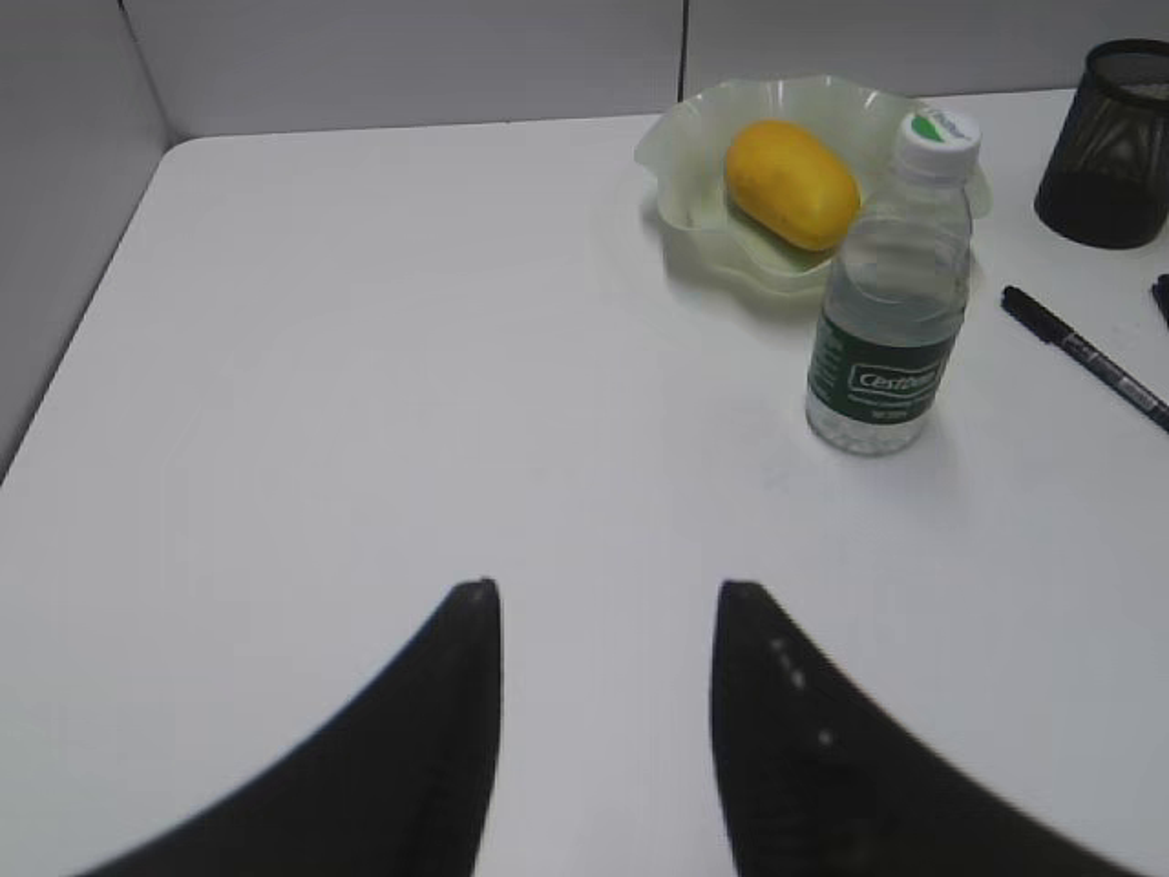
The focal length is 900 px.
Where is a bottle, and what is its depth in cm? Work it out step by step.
Location: (895, 302)
Edge pixels: (833, 267), (966, 296)
Span in pixels = sqrt((966 - 833)^2 + (296 - 267)^2) = 136 px
Actual span ≈ 5.7 cm
Depth = focal length * actual span / span in pixels = 900 * 5.7 / 136 = 37.7 cm
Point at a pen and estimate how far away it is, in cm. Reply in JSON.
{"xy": [1020, 306], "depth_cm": 52.5}
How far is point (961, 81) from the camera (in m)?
0.72
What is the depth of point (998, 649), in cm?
38.0
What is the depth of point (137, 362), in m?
0.52
